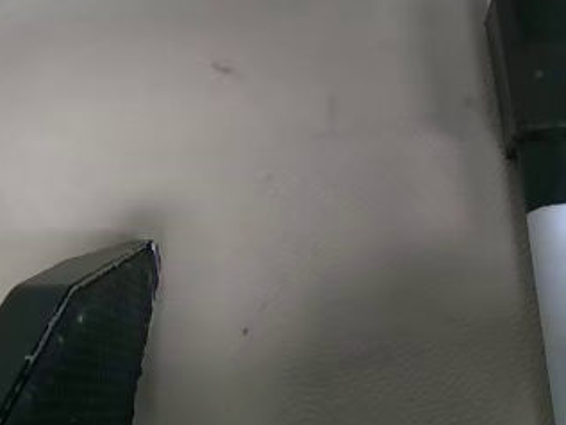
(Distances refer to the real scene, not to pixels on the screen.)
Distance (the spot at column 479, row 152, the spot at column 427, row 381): 3.5 centimetres
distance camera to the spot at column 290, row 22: 11.6 centimetres
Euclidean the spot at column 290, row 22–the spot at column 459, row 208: 4.2 centimetres
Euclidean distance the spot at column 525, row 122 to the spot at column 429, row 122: 1.7 centimetres
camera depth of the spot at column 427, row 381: 9.6 centimetres
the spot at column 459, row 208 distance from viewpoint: 10.3 centimetres
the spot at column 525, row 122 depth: 9.4 centimetres
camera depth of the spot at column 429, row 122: 10.8 centimetres
